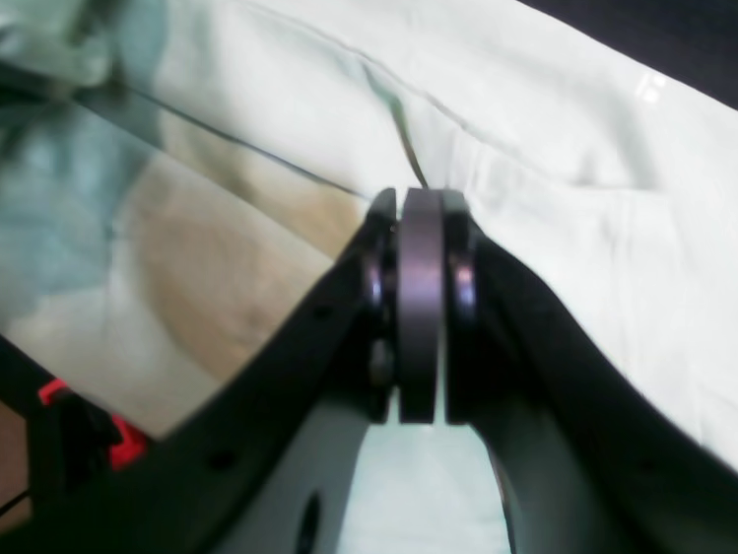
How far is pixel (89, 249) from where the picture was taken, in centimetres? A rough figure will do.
22cm
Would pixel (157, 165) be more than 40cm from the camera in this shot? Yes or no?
No
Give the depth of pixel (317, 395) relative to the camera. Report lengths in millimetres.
70mm
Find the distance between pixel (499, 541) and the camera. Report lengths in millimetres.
189mm
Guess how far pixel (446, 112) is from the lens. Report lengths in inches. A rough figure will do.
8in
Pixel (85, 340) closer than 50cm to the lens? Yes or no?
Yes
